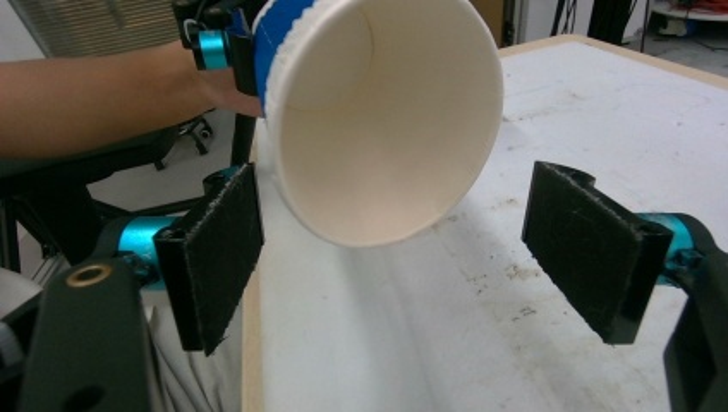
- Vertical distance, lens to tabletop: 0.202 m
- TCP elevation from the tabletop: 0.127 m
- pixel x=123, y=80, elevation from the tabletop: 0.123 m
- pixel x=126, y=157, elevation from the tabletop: 0.039 m
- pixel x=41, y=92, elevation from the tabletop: 0.126 m
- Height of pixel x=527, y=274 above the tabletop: 0.000 m
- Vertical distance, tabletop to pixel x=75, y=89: 0.123 m
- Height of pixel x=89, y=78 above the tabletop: 0.129 m
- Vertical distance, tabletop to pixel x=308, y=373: 0.000 m
